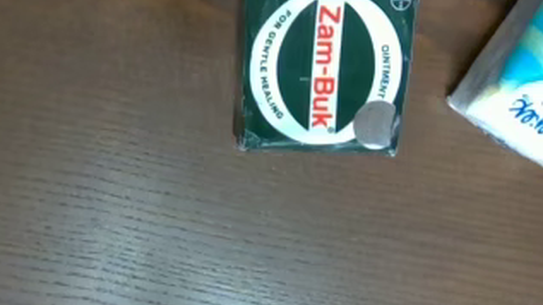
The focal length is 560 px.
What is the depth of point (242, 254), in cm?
24.8
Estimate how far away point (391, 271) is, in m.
0.25
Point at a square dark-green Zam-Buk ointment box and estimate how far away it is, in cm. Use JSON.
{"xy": [328, 55], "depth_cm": 20.1}
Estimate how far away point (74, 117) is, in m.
0.23
